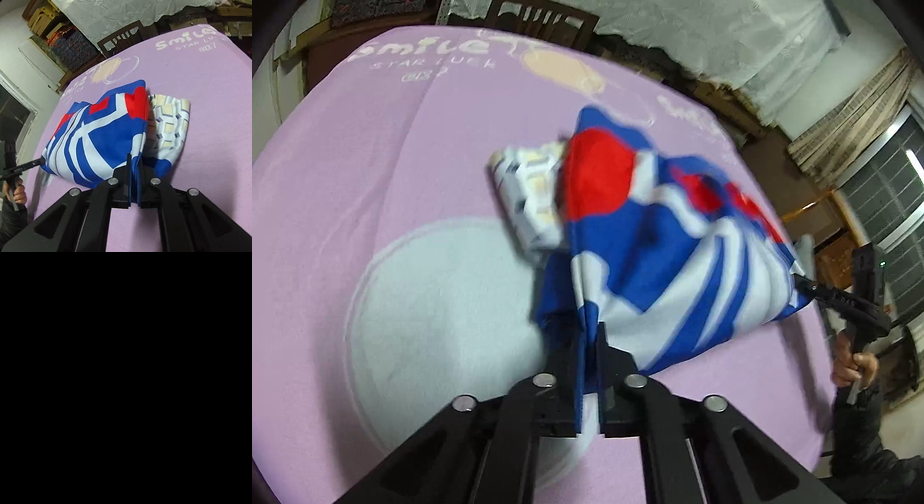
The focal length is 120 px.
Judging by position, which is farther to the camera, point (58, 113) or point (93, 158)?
point (58, 113)

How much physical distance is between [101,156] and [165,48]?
37.0 centimetres

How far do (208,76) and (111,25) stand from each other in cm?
100.9

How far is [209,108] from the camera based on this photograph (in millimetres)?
158

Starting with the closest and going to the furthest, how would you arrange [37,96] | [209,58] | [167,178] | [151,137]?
[167,178] < [151,137] < [209,58] < [37,96]

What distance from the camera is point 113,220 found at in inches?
5.46

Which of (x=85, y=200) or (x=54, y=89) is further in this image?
(x=54, y=89)

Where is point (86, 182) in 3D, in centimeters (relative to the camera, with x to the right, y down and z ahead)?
(-6.4, 8.9, 17.5)

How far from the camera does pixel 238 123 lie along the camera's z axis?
0.383ft

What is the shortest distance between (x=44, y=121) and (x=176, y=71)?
58.80 inches

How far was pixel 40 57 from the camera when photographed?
1137 mm

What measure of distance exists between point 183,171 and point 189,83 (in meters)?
0.166

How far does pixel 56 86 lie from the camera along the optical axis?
1.387 m

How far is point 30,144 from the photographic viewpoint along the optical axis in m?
1.078

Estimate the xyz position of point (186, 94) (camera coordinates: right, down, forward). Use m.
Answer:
(0.108, -0.056, 0.196)

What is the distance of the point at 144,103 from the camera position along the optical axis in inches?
6.62

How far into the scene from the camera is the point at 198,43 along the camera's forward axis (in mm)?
253

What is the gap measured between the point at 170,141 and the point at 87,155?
4.59 inches

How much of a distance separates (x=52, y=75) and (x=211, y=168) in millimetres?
1767

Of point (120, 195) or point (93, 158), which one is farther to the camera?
point (93, 158)

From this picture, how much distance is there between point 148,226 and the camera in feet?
0.370

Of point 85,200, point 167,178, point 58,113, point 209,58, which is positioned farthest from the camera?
point 58,113

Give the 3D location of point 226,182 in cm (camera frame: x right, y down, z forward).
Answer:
(11.5, 6.6, 9.6)
